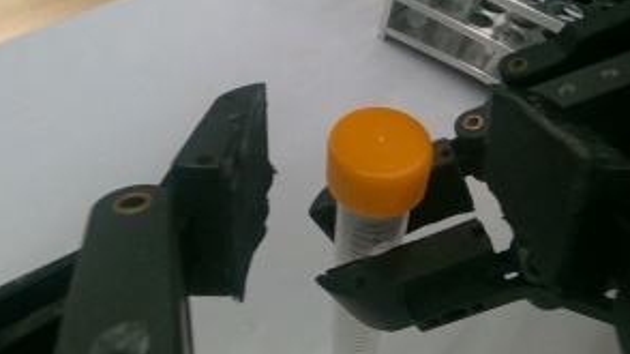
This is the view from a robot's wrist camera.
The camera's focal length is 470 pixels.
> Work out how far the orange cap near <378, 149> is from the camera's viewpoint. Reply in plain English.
From where the picture was taken, the orange cap near <378, 149> is about 0.090 metres away.
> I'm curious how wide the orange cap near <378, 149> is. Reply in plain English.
A gripper closing on the orange cap near <378, 149> needs an opening of about 0.019 metres.
